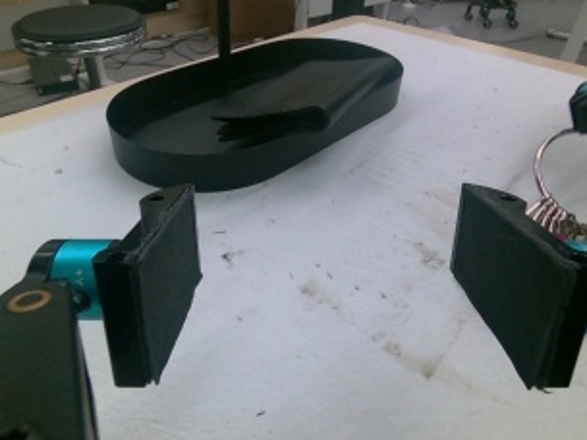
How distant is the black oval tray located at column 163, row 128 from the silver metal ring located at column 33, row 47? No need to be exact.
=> 84 centimeters.
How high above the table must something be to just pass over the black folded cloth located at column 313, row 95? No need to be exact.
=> 5 centimeters.
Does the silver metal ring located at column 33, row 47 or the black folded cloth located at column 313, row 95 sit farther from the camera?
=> The silver metal ring.
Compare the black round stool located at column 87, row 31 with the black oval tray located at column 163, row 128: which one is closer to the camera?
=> The black oval tray.
